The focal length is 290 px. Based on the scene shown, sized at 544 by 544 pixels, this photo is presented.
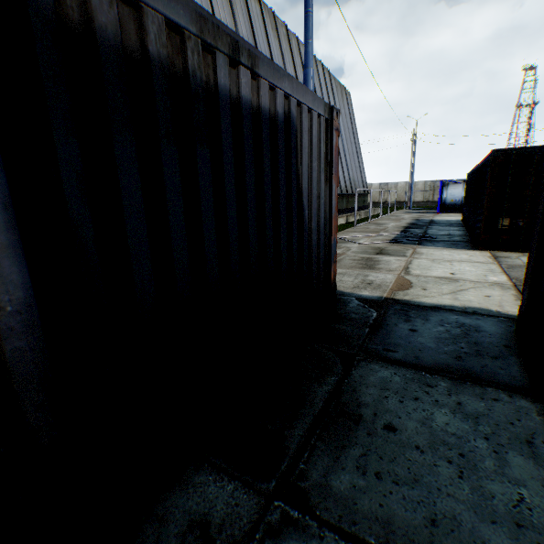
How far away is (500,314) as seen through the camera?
433 cm

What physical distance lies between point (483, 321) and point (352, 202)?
21327mm

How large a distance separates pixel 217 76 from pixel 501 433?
3402mm

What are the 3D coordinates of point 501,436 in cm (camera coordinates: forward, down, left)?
(218, 124, -174)

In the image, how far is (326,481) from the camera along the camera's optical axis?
191 centimetres

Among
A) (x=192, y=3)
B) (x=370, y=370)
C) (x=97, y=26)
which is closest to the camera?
(x=97, y=26)

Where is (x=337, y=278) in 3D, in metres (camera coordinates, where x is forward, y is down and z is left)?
(6.55, 0.15, -1.50)

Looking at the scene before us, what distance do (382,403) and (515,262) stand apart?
24.2ft

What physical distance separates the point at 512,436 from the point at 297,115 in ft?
11.5

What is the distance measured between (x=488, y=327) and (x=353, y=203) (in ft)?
71.5

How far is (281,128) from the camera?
295 centimetres

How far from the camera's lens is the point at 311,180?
374cm

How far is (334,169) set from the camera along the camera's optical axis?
4.26 meters

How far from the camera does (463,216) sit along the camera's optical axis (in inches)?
701

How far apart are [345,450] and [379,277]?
4896 millimetres

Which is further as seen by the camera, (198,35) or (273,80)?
(273,80)

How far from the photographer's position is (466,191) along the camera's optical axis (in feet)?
58.0

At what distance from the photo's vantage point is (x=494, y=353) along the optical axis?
3.29 m

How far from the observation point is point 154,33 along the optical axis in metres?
1.65

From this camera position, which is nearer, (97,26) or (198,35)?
(97,26)

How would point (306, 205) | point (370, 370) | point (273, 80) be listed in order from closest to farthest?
point (273, 80) < point (370, 370) < point (306, 205)

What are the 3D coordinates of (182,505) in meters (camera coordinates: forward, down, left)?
(1.81, 1.42, 0.54)
